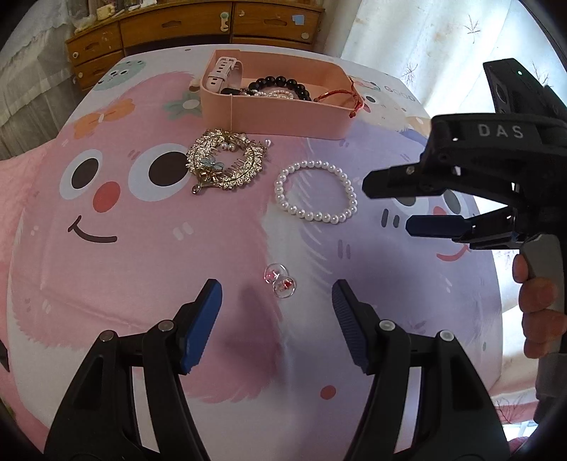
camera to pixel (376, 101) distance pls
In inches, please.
11.8 in from the camera.
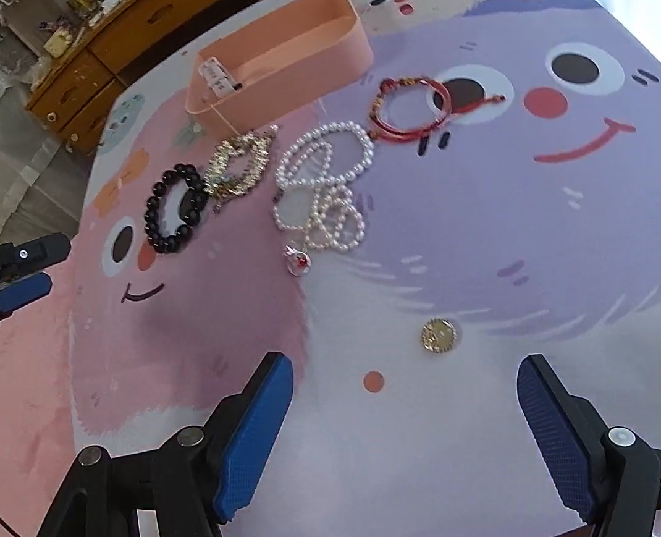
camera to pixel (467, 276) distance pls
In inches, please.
8.3 in from the camera.
